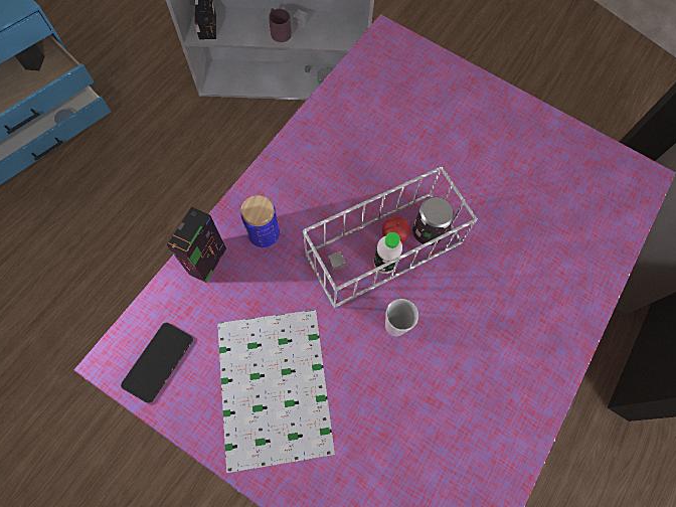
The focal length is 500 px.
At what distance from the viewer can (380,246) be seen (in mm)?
1042

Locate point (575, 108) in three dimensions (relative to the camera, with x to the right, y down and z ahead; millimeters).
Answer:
(1141, -695, 2359)

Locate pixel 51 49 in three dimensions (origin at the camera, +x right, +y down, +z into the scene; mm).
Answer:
(-1098, -784, 1984)

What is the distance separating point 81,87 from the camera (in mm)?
1912

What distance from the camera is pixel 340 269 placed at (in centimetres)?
113.3

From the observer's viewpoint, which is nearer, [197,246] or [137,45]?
[197,246]

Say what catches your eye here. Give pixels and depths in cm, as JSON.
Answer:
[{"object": "box", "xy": [197, 244], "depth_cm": 98.5}, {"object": "can", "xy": [433, 219], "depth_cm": 106.4}, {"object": "phone", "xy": [157, 362], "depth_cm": 104.2}, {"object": "bottle", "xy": [387, 251], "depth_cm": 103.3}]

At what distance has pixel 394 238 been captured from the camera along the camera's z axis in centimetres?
101.4

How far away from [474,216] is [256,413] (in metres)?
0.604

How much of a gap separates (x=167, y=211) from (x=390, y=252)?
1.352 meters

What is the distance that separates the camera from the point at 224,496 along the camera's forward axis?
1.722 meters

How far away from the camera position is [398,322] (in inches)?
42.88

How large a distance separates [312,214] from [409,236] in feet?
0.769

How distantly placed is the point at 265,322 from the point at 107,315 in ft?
3.663

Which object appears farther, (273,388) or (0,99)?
(0,99)

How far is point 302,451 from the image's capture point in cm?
99.4

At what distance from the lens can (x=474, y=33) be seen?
2508mm

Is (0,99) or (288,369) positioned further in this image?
(0,99)
